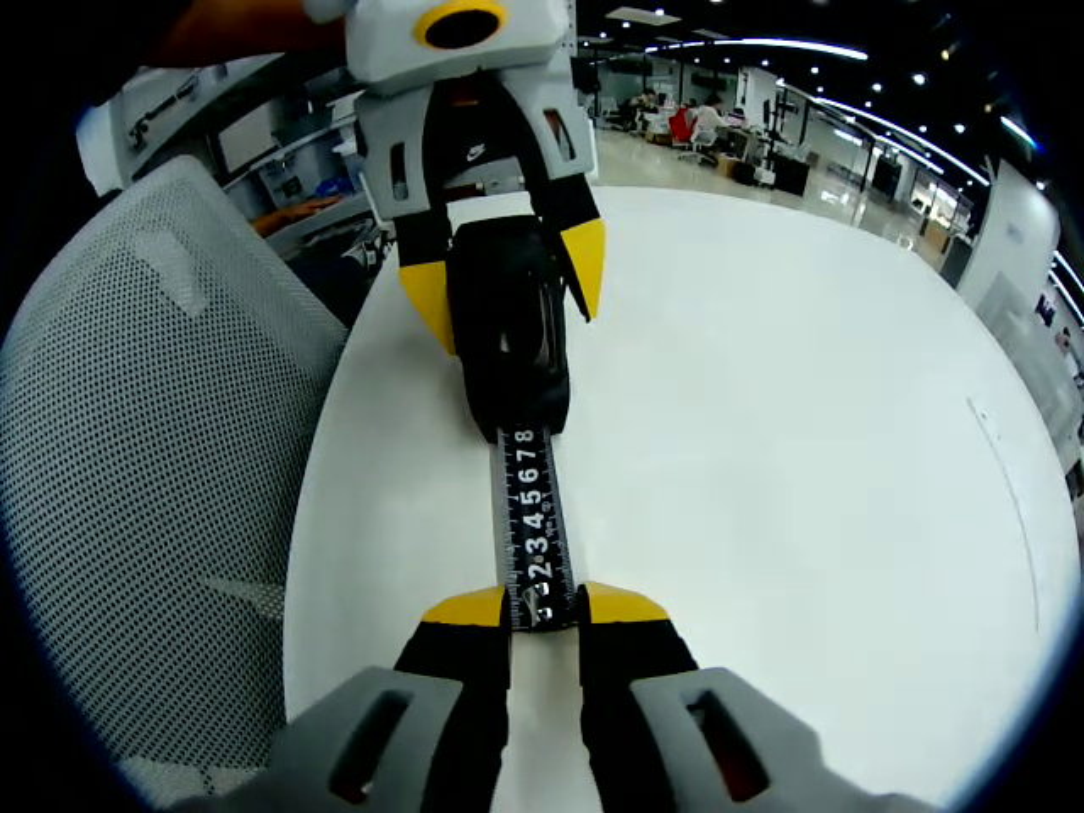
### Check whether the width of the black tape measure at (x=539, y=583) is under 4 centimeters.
Yes.

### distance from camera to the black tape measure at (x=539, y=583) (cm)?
11.1 centimeters.

